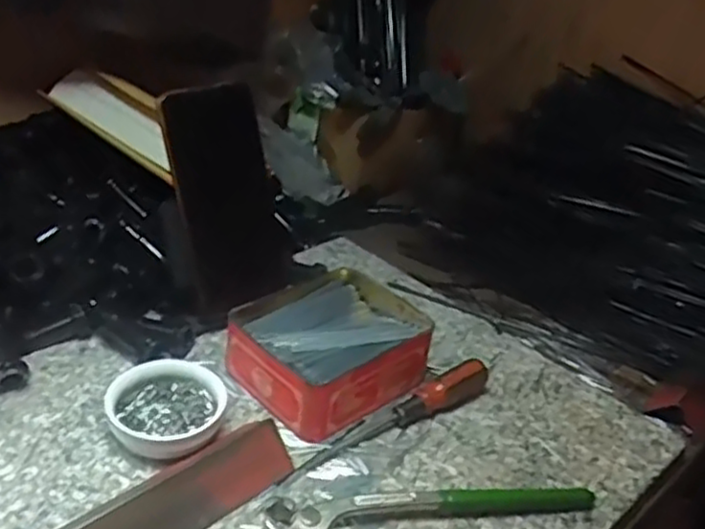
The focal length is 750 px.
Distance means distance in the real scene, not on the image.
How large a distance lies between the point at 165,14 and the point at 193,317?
31.1 cm

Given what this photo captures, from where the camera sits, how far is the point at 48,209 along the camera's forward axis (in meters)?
0.592

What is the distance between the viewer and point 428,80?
81.5 centimetres

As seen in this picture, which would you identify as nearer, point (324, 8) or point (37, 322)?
point (37, 322)

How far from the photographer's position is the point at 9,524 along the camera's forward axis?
403 millimetres

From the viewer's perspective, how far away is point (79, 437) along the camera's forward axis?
18.23 inches

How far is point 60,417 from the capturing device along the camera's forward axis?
1.566ft

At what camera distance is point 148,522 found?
1.330 ft

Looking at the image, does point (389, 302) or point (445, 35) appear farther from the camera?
point (445, 35)

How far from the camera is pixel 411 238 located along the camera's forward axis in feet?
2.522

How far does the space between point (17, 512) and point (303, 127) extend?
0.542 meters

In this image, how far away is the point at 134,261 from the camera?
574 mm

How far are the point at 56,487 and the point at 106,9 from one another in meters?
0.381

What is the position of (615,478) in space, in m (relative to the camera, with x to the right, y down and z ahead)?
(0.171, 0.140, 0.490)

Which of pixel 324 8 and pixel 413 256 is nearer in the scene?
pixel 413 256

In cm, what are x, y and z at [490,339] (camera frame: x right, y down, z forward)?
(11.2, 6.1, 60.5)

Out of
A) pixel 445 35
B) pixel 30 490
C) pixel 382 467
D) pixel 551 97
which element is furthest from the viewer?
pixel 445 35

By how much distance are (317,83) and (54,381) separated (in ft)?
1.408

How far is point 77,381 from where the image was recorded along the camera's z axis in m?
0.508

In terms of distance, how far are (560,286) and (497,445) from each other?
216 millimetres

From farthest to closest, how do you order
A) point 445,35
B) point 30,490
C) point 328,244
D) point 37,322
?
point 445,35 > point 328,244 > point 37,322 > point 30,490

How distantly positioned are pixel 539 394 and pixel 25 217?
41.9 centimetres

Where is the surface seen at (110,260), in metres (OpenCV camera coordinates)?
(-0.185, -0.003, 0.567)
